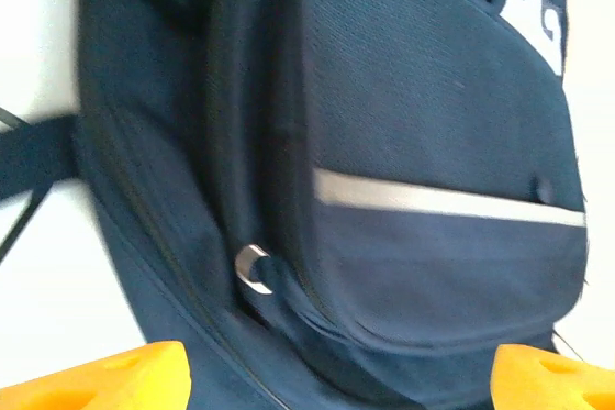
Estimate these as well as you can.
The approach depth from the fingertips to the dark strap at [28, 157] is about 7 cm.
In the camera picture, the jaws need to travel toward the bag at [319, 141] by going up.
Laterally, the curved grey plastic buckle at [250, 254] lies away from the gripper tips by 3 cm left.
Counting only the direction the gripper points, the curved grey plastic buckle at [250, 254] is ahead of the jaw tips by 6 cm.
